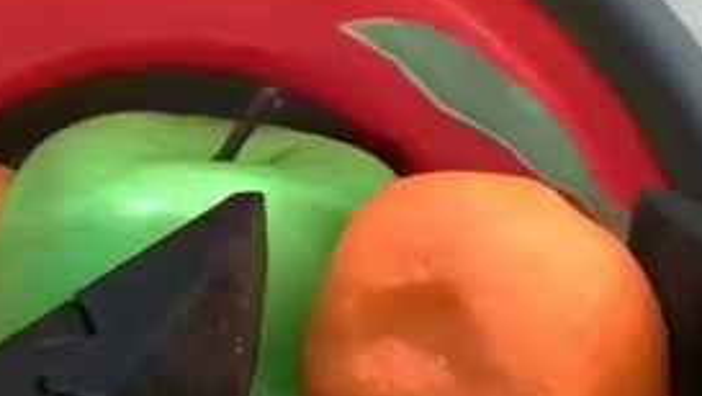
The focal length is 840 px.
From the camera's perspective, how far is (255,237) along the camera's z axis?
0.336 ft

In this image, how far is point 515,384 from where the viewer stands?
0.296ft

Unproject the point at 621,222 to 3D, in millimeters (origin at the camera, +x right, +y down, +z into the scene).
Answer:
(52, 5, 160)

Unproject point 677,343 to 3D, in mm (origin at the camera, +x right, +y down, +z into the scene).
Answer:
(37, 16, 95)

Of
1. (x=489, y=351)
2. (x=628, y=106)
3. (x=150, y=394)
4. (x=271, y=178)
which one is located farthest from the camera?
(x=628, y=106)

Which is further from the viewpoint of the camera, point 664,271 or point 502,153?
point 502,153

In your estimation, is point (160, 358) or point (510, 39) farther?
point (510, 39)

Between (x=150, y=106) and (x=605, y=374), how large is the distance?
4.53 inches

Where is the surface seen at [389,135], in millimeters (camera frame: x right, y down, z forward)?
(8, -13, 170)

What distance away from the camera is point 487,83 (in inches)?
6.45

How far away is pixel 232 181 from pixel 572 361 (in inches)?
2.22

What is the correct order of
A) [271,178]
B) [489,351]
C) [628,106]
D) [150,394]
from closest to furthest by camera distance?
[150,394] → [489,351] → [271,178] → [628,106]

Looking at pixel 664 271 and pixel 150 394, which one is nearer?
pixel 150 394

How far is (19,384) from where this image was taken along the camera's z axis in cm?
6.5

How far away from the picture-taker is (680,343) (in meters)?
0.094

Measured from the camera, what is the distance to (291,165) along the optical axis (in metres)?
0.133

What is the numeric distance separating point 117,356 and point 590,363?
0.048 m

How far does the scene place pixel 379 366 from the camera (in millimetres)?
98

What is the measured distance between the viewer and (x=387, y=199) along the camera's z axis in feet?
0.349

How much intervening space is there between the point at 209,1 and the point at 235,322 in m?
0.087

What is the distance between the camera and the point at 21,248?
0.123m

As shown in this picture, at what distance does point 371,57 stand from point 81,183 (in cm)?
6.6

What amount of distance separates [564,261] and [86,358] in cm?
5.1
